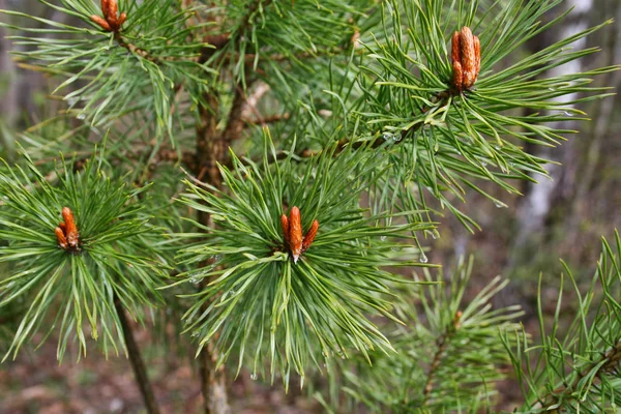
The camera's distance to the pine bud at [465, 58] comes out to 29.7cm.
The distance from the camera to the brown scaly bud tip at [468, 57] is 29.6cm.
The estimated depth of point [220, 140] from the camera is 42.9cm.
